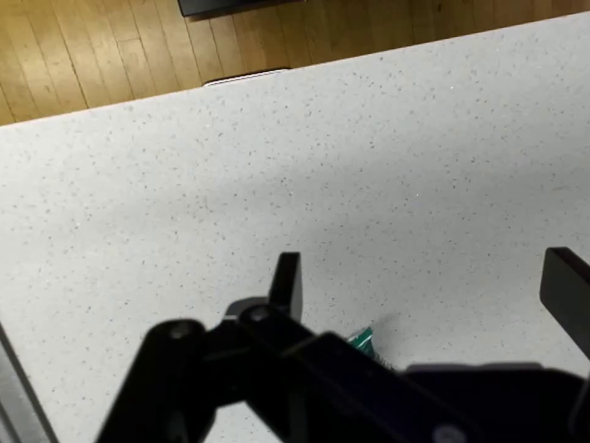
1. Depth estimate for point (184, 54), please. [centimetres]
117.4 cm
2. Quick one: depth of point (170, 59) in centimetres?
117.7 cm
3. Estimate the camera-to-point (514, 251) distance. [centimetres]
44.3 cm
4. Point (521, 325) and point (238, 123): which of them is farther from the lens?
point (521, 325)
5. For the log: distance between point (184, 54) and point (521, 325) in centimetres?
103.2 cm
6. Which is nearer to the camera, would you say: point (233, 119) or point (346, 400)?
point (346, 400)
